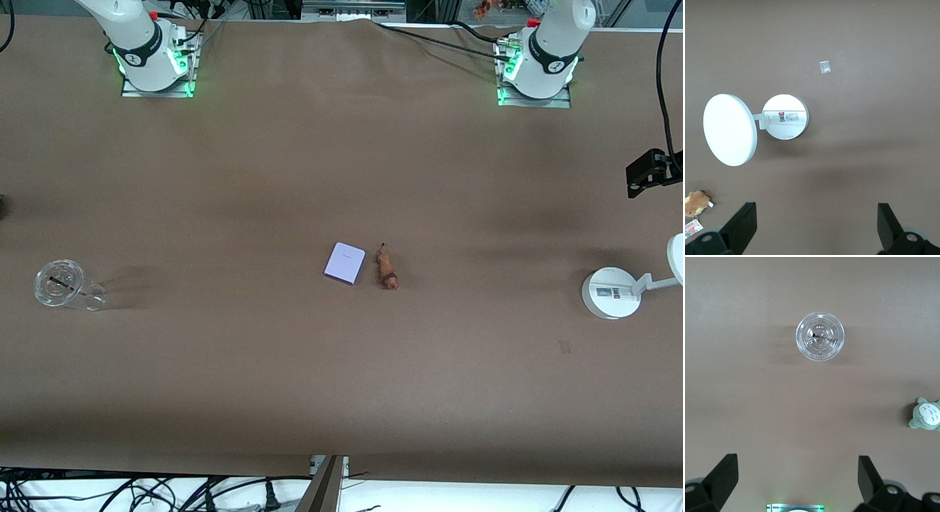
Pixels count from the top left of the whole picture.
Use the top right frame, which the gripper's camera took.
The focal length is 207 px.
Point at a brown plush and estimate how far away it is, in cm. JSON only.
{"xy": [694, 204], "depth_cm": 58.9}
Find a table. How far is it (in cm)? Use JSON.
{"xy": [818, 228], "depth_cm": 60.3}
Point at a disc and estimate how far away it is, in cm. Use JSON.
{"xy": [729, 130], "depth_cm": 32.8}
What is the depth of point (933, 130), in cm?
54.3
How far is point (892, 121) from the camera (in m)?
0.55
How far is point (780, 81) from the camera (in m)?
0.55
